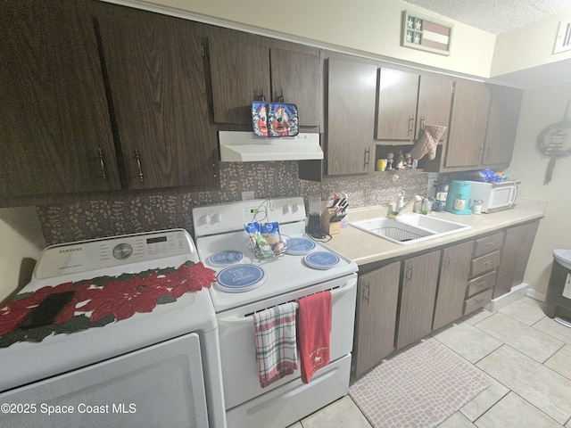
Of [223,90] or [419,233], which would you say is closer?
[223,90]

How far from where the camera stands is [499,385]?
1.51 m

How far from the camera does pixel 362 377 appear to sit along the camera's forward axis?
1592mm

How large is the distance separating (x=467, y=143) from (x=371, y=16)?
1.36m

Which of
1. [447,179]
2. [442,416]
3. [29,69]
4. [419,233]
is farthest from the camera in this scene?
[447,179]

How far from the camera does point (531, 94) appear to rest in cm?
225

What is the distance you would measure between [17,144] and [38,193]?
19 cm

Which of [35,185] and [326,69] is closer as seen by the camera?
[35,185]

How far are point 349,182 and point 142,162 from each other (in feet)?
5.00

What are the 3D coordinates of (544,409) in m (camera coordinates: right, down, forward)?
(1.54, 1.17, 1.36)

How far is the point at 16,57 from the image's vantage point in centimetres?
81

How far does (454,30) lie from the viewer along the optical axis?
1.79 metres

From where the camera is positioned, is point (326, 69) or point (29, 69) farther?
point (326, 69)

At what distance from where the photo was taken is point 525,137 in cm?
232

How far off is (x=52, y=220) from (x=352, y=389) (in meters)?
2.03

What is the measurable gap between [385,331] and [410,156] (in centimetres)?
139

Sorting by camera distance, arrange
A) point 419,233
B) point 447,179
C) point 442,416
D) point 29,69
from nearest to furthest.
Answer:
point 29,69
point 442,416
point 419,233
point 447,179

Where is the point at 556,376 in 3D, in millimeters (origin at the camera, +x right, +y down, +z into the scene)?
(1844, 1109, 1560)

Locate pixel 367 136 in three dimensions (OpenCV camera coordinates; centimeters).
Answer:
(56, -53, 158)

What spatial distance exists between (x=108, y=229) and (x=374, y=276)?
155 cm

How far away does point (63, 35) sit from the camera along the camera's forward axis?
0.85 meters

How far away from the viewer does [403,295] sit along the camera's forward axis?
153 centimetres

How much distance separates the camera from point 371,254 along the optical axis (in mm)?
1362
